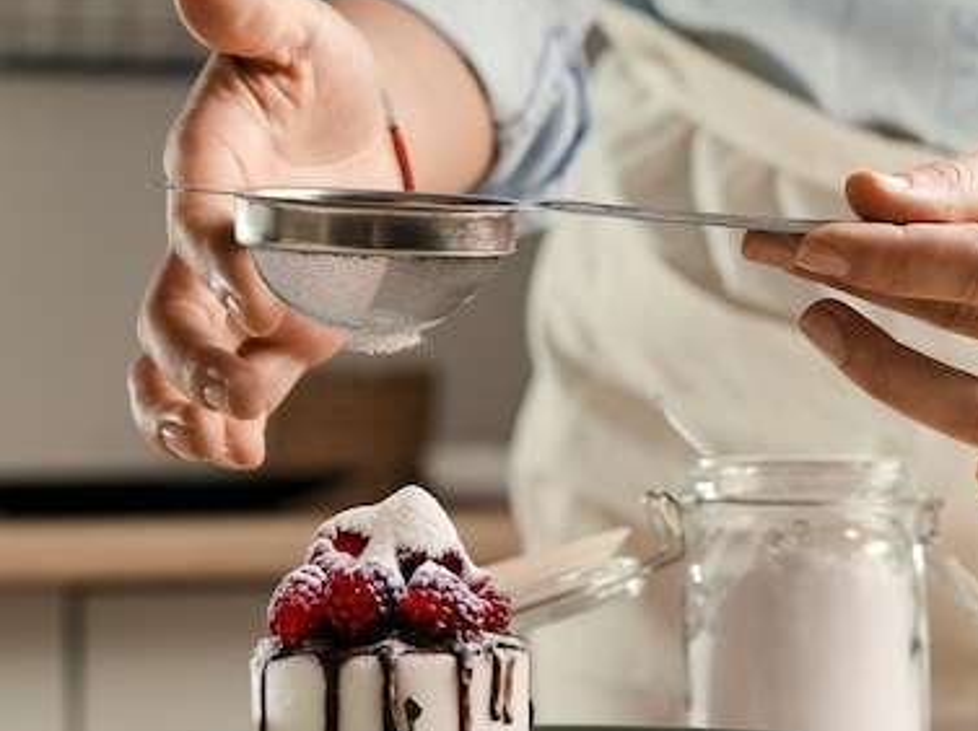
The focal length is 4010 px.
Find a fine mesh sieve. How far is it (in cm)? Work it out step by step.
Position in the image: (403, 250)
Opposite edges: (169, 187), (813, 224)
Span in the image = sqrt((813 - 169)**2 + (224 - 187)**2) = 645 px
True span ~ 17.5 cm
Distance from the camera = focal length * true span / span in the image = 4010 * 17.5 / 645 = 108.8 cm
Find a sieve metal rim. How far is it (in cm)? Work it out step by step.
Position in the image: (374, 221)
Opposite edges: (234, 216), (514, 229)
Span in the image = sqrt((514 - 234)**2 + (229 - 216)**2) = 280 px
True span ~ 7.5 cm
Distance from the camera = focal length * true span / span in the image = 4010 * 7.5 / 280 = 107.4 cm
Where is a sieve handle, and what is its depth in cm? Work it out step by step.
Position in the image: (680, 216)
Opposite edges: (517, 203), (857, 219)
Span in the image = sqrt((857 - 517)**2 + (219 - 203)**2) = 340 px
True span ~ 8.6 cm
Distance from the camera = focal length * true span / span in the image = 4010 * 8.6 / 340 = 101.4 cm
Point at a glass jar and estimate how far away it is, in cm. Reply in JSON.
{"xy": [810, 613], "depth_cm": 118.0}
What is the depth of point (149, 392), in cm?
116.0
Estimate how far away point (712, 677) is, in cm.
119.1
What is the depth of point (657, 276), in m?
1.55
